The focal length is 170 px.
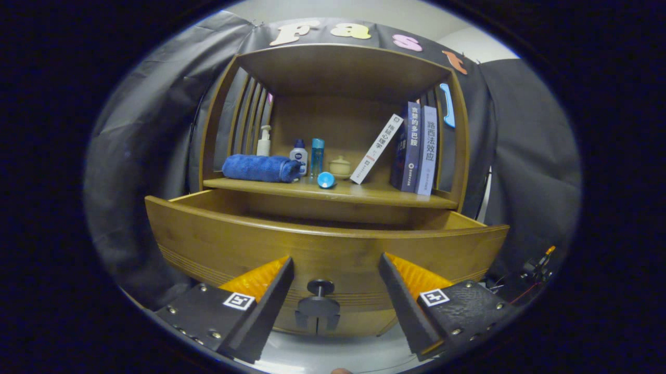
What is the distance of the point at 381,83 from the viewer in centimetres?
42.4

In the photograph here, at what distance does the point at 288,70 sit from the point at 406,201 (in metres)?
0.523

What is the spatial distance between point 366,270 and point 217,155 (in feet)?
2.608

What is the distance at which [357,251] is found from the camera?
146 mm

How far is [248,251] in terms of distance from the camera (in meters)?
0.142

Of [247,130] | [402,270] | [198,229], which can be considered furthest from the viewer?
[247,130]

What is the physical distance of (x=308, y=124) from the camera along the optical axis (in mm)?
602

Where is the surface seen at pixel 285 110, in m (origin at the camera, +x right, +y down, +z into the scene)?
(-0.207, -0.388, 0.587)

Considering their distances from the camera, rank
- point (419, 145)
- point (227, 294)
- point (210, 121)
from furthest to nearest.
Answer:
point (419, 145) → point (210, 121) → point (227, 294)

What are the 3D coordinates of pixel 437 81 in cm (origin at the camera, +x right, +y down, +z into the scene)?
(29.1, -37.6, 31.7)

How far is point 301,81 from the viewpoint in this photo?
17.60 inches

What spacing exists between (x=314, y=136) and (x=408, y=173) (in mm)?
395

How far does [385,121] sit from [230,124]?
674mm

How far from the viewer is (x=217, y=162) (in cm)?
62.4

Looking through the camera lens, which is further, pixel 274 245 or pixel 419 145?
pixel 419 145

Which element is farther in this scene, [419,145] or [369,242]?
[419,145]

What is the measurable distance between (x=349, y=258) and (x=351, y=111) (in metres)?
0.624

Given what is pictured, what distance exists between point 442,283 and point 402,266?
0.041 meters

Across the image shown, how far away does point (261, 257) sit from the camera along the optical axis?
0.471ft

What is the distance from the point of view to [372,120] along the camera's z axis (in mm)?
599

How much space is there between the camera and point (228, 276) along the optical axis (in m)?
0.146

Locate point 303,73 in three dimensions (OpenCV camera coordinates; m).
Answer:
(-0.104, -0.425, 0.387)
